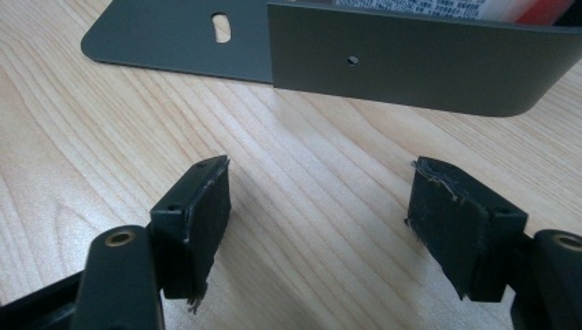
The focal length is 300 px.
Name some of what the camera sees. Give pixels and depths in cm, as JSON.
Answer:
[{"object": "tray", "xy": [412, 62], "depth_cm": 11.2}]

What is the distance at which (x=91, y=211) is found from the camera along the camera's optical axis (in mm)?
107

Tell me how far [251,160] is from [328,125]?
0.116ft

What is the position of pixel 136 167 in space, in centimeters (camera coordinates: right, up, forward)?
(-6.0, -0.1, 11.6)

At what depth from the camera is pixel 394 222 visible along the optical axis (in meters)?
0.10

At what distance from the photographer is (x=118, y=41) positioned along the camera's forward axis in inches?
5.91

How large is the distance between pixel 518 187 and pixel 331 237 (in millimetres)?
74

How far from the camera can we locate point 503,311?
8.6 cm

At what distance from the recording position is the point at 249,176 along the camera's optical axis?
0.11 m

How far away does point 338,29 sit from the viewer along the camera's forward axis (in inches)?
4.17

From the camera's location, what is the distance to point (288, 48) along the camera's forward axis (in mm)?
117

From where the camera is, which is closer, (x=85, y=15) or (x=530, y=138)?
(x=530, y=138)

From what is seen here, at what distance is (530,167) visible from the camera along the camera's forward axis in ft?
0.38

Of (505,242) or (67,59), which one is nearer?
(505,242)

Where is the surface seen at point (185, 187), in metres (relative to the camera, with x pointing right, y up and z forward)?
(-0.024, -0.005, 0.068)

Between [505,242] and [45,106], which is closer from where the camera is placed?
[505,242]

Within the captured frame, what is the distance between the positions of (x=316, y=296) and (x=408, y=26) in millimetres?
94

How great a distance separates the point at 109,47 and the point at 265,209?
11.8 centimetres
